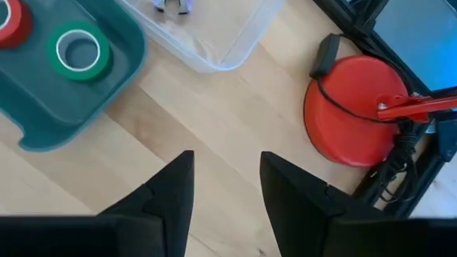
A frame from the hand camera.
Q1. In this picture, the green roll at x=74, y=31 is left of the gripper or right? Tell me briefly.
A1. I'm going with left.

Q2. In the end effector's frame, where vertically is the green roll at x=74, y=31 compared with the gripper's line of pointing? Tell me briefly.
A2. A correction of 4.4 centimeters up.

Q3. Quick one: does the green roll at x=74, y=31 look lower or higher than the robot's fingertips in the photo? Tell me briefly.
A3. In the photo, the green roll at x=74, y=31 appears higher than the robot's fingertips.

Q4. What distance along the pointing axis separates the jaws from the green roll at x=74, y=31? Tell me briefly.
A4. Roughly 19.0 centimeters.

